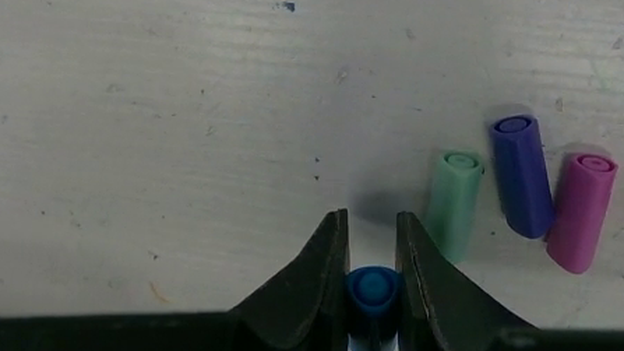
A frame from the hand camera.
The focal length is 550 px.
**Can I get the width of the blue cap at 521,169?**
approximately 1.3 cm

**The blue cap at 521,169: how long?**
approximately 3.1 cm

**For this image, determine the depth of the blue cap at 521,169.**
approximately 13.7 cm

